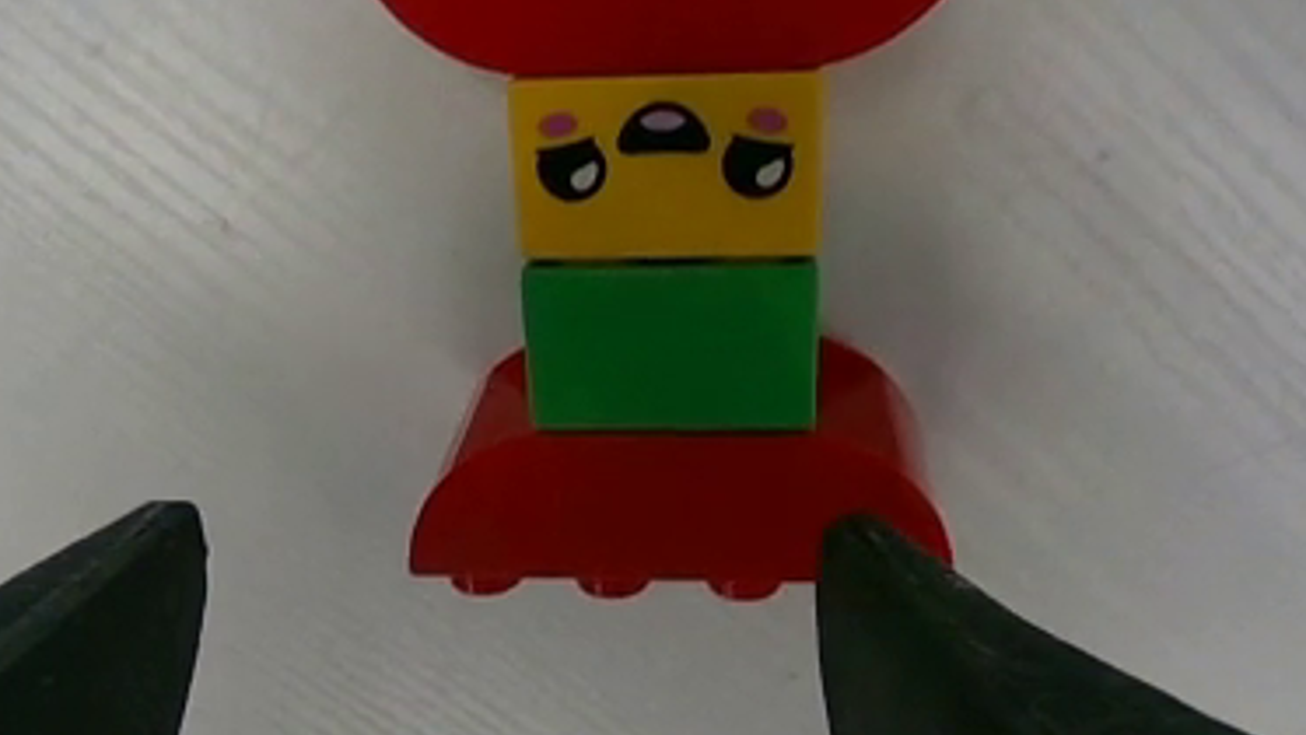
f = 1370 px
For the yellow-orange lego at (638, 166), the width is 2 cm.
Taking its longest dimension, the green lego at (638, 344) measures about 3 cm.
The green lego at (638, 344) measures 2 cm across.
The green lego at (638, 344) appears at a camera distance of 15 cm.
